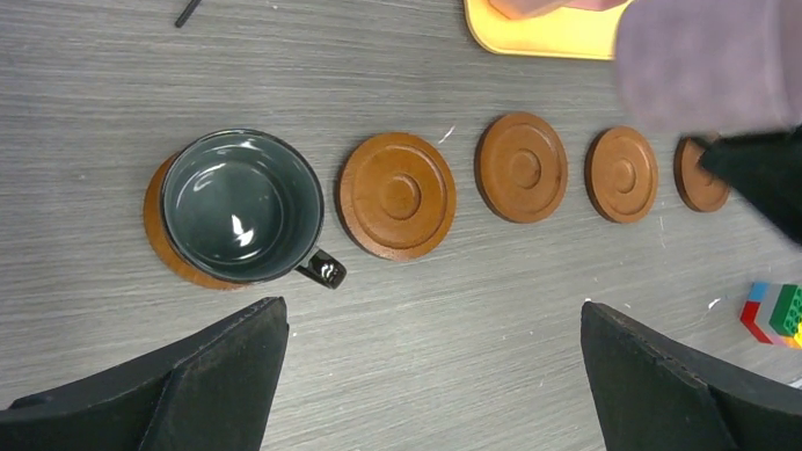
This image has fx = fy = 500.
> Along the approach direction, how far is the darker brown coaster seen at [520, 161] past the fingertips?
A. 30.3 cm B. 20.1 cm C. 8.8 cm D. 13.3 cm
A
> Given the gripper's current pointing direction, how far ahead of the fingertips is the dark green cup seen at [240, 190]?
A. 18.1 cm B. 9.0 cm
A
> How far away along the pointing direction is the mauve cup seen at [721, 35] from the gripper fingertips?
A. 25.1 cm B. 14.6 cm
B
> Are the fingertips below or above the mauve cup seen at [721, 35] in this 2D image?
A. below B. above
A
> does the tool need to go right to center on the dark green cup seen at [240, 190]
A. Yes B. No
B
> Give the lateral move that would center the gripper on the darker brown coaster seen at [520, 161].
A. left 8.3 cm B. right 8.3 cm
B
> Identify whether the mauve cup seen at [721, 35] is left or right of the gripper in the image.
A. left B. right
B
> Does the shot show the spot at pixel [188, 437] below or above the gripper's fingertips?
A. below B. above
A
